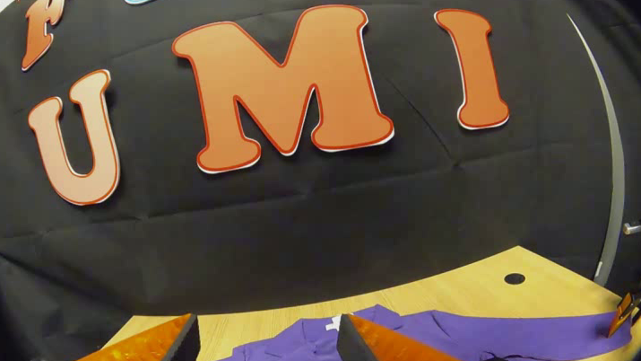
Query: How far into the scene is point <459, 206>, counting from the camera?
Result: 24.6 in.
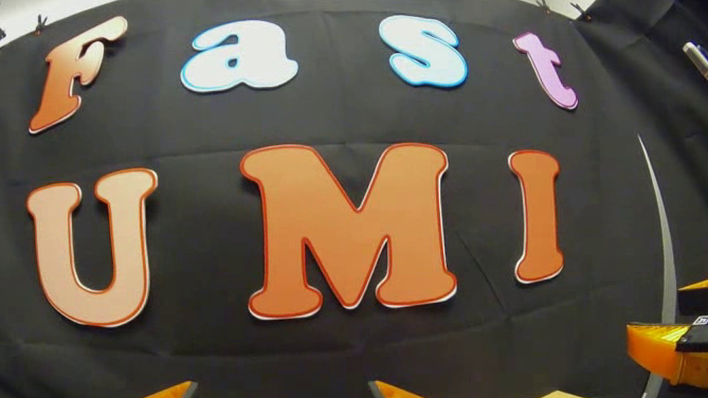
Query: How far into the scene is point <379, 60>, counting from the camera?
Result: 27.5 in.
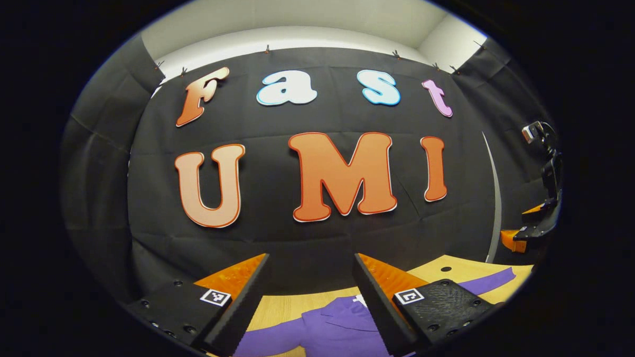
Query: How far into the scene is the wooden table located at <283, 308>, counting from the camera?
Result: 18.9 in.
